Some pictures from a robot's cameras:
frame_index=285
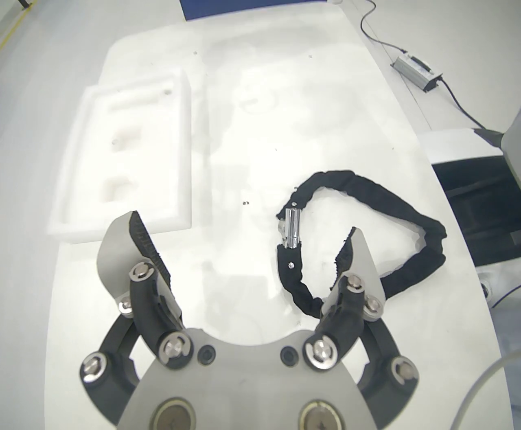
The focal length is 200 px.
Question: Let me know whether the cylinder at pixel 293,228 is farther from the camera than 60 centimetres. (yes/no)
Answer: no

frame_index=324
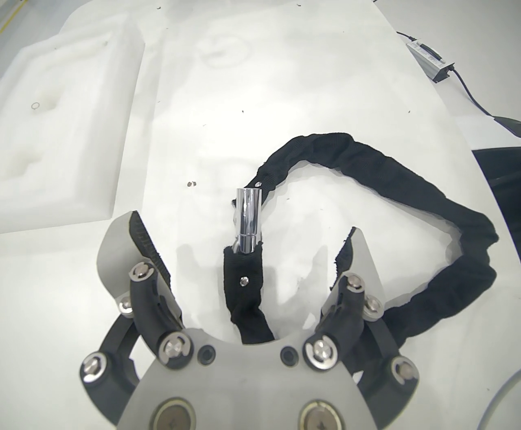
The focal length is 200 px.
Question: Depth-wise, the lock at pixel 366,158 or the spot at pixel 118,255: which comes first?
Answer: spot at pixel 118,255

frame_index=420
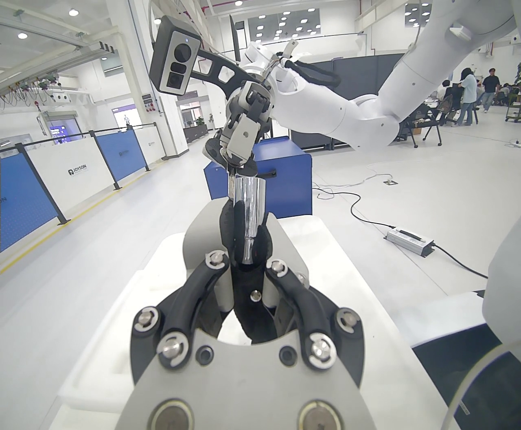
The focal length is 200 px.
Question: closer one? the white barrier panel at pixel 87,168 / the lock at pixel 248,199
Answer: lock

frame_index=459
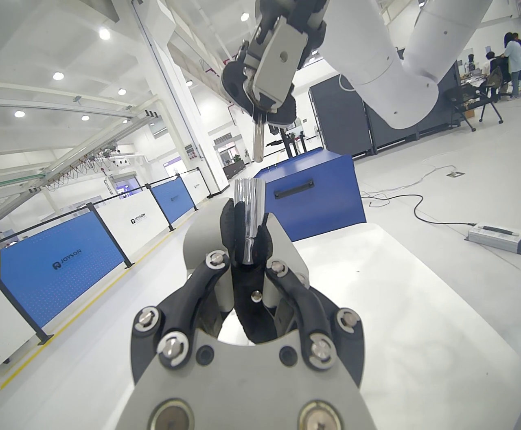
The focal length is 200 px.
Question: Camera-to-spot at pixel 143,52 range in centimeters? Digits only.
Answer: 402.9

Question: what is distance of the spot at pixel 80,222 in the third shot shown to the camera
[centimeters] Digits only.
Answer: 273.9

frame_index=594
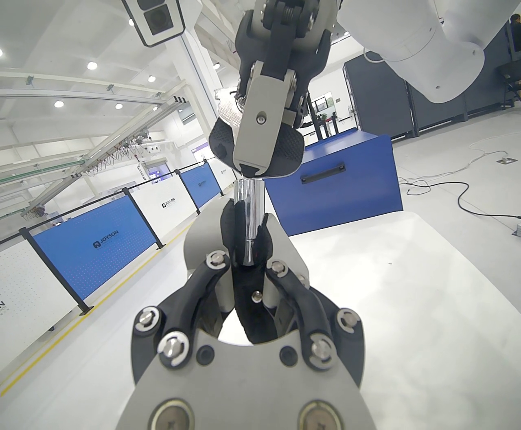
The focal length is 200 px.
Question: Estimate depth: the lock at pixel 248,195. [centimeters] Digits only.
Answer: 11.6

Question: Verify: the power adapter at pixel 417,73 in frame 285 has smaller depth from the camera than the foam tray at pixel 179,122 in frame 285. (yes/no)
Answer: no

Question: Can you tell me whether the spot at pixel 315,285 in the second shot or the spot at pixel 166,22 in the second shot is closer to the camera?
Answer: spot at pixel 315,285 in the second shot

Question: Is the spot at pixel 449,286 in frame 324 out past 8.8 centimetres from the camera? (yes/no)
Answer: yes

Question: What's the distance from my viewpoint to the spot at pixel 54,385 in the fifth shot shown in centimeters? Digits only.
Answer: 128.7

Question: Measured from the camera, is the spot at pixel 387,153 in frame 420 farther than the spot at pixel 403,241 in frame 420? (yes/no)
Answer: yes

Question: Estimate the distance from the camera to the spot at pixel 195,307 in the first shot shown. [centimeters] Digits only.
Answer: 24.9

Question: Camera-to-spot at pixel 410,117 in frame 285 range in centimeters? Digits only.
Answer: 102.7

